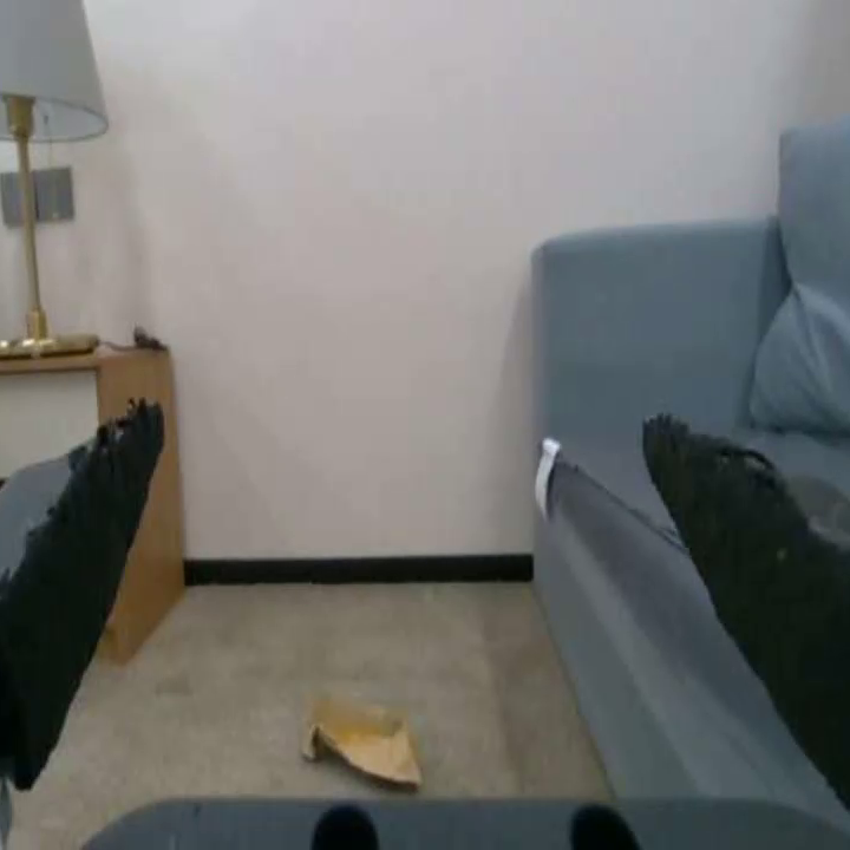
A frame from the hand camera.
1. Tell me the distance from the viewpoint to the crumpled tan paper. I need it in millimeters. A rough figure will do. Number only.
801
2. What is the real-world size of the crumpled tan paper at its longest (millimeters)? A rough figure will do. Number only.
162
